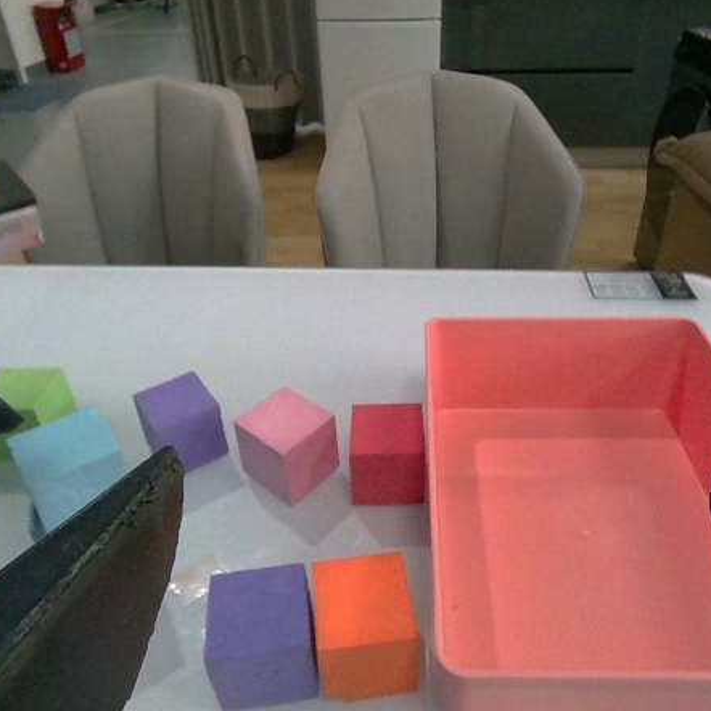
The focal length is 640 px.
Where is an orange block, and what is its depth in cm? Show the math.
Pixel: (367, 634)
Edge pixels: (316, 633), (413, 621)
Span in the image = sqrt((413 - 316)**2 + (633 - 621)**2) = 98 px
Real span ~ 5.7 cm
Depth = focal length * real span / span in the image = 640 * 5.7 / 98 = 37.2 cm
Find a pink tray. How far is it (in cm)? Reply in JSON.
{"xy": [581, 433], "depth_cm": 59.6}
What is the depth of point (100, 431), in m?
0.490
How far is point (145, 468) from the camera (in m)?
0.090
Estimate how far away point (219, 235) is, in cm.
112.5
